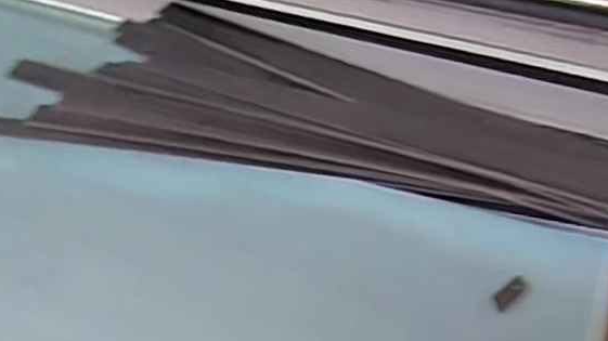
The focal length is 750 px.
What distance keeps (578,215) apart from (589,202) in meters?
0.021

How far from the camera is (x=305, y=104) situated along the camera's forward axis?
92.8 cm

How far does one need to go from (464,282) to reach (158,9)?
25.26 inches

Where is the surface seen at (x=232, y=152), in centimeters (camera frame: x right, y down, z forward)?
(-8.3, -2.2, 85.6)

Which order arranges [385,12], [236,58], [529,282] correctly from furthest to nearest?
[236,58] → [385,12] → [529,282]

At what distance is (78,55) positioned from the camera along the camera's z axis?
103.9cm

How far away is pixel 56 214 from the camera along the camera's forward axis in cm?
81.0

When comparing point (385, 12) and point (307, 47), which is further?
point (307, 47)

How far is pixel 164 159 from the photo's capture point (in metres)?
0.852

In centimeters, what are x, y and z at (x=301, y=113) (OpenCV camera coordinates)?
(-0.4, -7.1, 91.2)

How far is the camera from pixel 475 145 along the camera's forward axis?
0.853m

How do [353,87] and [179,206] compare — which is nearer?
[179,206]

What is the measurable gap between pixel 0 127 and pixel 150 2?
367 millimetres

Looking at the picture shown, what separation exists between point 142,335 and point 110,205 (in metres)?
0.157

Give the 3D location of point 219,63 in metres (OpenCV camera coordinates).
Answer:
(-0.115, -0.145, 0.997)

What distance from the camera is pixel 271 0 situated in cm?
97.5

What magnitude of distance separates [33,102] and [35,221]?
0.706ft

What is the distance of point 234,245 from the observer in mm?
826

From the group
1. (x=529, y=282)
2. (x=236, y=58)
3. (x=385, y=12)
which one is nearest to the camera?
(x=529, y=282)

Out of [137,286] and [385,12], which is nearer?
[137,286]

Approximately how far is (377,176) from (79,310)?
0.340 m

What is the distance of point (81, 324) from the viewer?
29.08 inches

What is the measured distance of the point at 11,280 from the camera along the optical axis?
75.8 cm
